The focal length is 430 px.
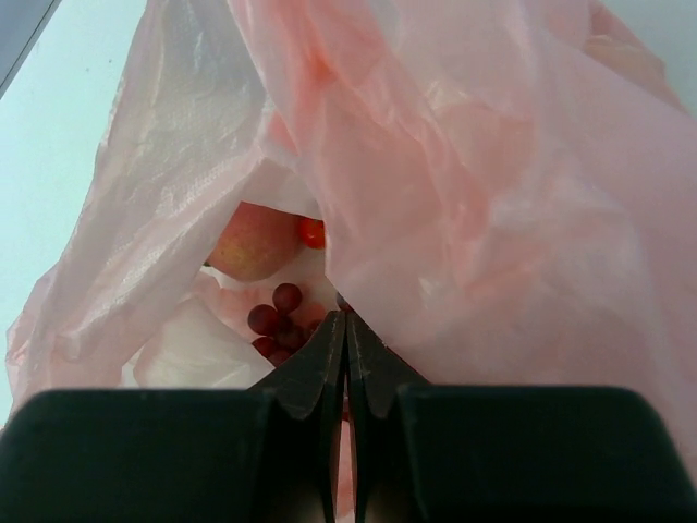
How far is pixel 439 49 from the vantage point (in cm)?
16.3

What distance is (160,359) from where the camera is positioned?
0.22 m

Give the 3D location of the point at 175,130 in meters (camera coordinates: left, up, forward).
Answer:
(0.066, 0.050, 0.166)

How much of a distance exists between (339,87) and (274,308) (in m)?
0.17

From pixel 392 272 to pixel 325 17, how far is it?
94mm

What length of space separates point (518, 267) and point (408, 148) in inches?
2.25

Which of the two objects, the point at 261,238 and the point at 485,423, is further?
the point at 261,238

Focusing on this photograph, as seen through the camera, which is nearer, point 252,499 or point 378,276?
point 252,499

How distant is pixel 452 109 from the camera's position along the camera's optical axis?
16.2 centimetres

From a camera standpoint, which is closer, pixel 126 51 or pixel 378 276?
pixel 378 276

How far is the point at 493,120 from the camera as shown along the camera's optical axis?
0.521ft

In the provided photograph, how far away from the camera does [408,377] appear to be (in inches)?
3.35

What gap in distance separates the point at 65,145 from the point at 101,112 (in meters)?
0.07

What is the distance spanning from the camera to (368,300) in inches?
5.58

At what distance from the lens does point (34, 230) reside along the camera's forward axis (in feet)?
1.58

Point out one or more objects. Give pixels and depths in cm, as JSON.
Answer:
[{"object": "grapes", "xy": [274, 319], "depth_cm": 28.4}, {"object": "peach-like ball", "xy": [253, 242], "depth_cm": 26.4}]

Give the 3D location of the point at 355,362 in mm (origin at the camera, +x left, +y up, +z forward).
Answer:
(-2, -23, 97)

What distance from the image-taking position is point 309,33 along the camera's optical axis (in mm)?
150
